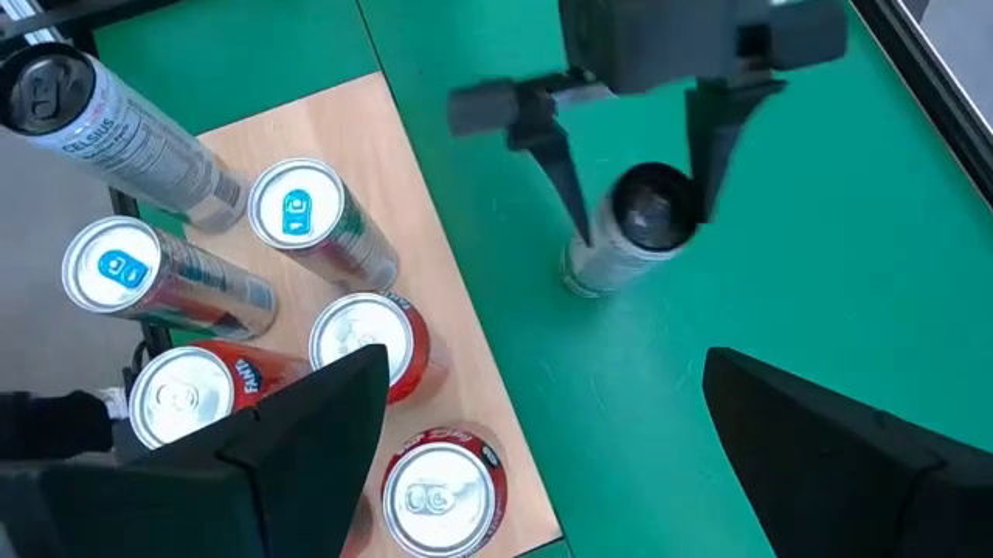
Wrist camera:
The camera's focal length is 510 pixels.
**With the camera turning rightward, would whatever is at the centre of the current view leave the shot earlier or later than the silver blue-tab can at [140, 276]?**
Later

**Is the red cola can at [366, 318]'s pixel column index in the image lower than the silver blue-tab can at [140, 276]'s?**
No

